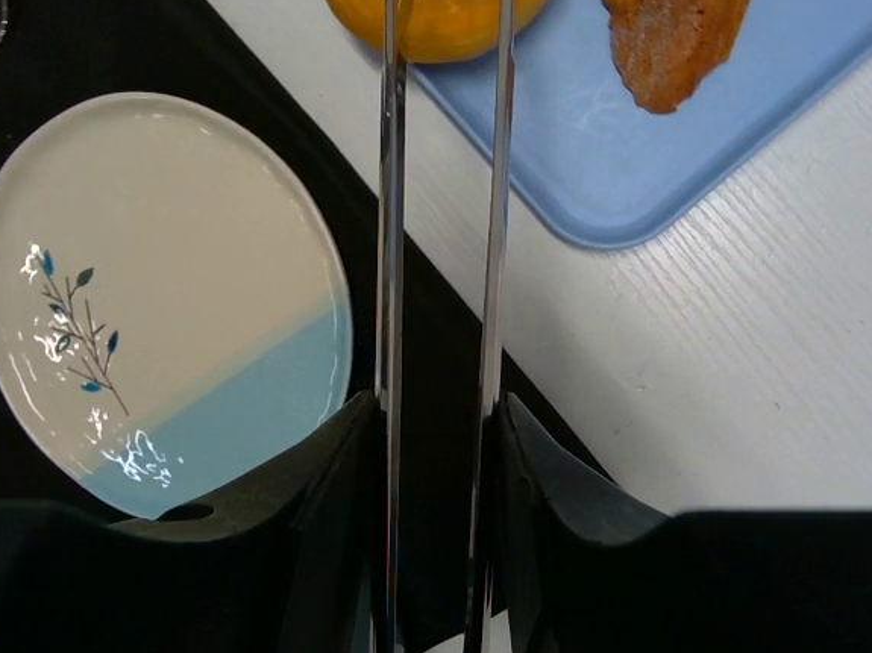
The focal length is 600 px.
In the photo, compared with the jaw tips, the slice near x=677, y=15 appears higher.
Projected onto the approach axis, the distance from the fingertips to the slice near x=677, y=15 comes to 15.3 cm.
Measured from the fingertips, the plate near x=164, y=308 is 20.1 cm away.
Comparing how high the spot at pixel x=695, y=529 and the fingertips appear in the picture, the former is lower.
